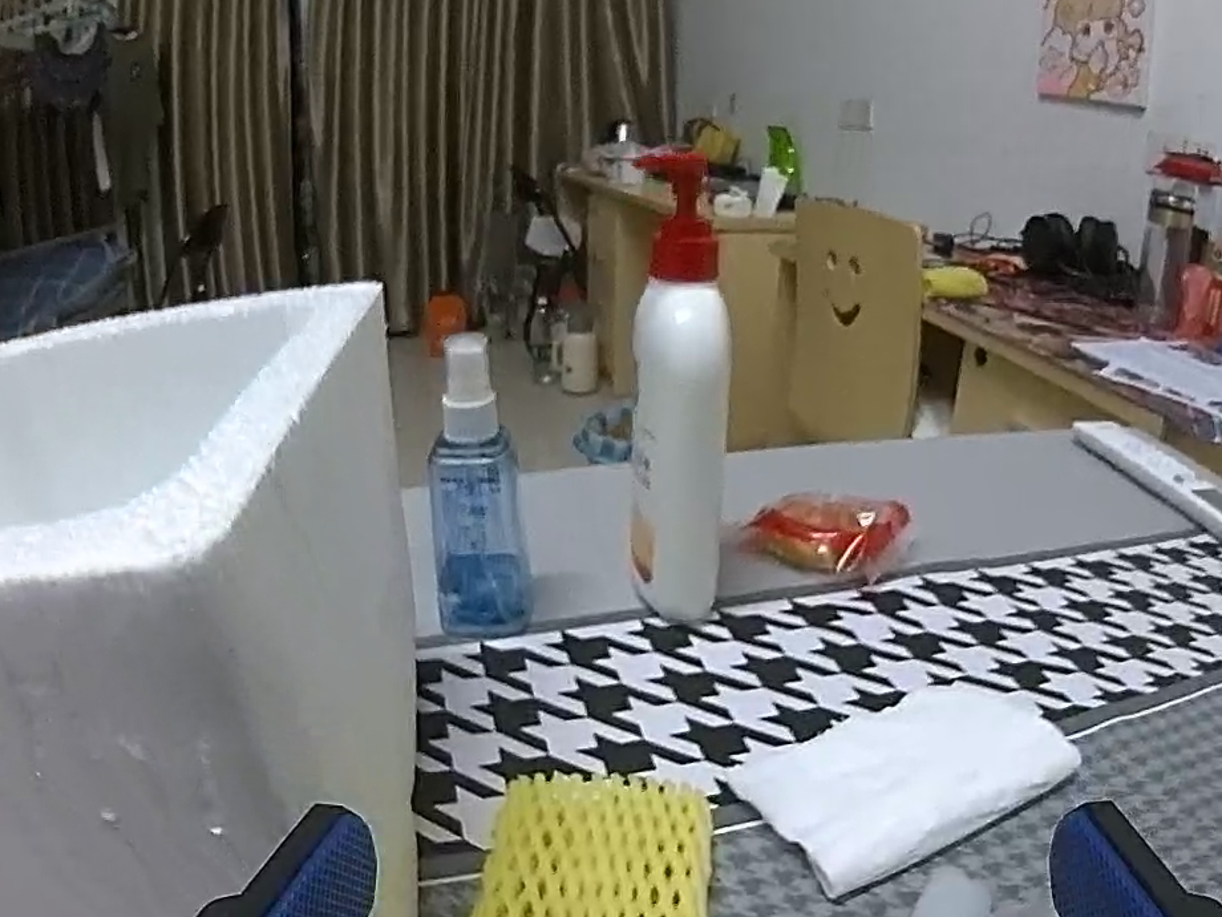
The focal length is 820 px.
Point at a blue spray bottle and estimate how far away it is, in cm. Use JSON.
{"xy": [480, 497], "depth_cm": 32.3}
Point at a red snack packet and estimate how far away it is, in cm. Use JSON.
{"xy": [832, 533], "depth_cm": 40.6}
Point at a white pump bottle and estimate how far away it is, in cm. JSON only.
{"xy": [682, 444], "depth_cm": 32.5}
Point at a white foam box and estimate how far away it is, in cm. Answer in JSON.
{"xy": [55, 643], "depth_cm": 9.3}
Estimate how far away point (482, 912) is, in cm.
21.7
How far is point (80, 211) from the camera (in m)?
2.57
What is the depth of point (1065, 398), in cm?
85.7
